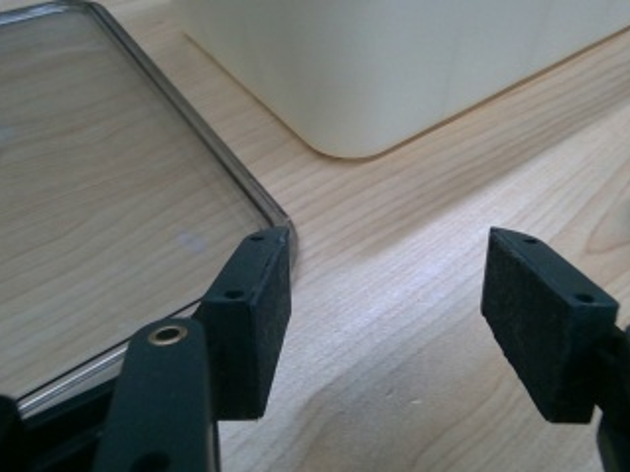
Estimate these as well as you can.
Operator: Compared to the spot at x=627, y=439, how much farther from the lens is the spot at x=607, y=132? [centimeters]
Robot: about 12.6 cm
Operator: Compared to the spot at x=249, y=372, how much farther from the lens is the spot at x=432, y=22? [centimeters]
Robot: about 7.3 cm
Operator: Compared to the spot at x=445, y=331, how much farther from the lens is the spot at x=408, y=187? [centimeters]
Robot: about 4.1 cm
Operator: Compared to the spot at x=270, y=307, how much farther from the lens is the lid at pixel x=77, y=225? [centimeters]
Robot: about 8.9 cm
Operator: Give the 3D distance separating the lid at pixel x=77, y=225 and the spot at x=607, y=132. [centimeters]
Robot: about 23.0 cm
